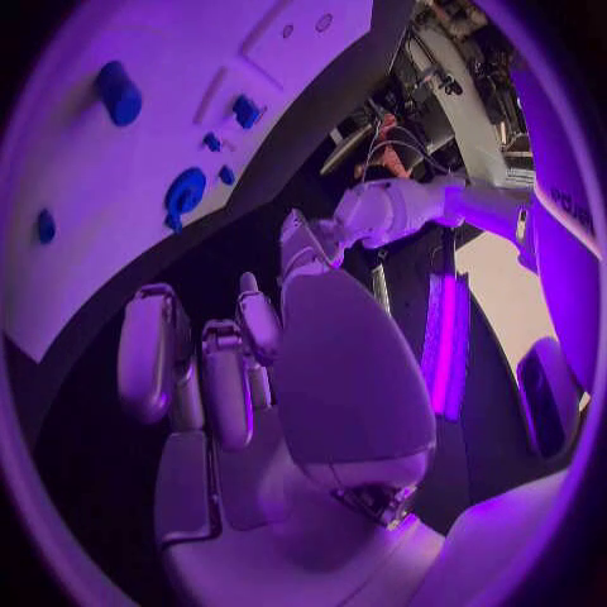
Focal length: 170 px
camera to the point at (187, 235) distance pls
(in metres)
0.290 m
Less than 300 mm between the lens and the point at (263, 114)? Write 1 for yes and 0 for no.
1
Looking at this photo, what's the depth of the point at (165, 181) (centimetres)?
13.2 cm
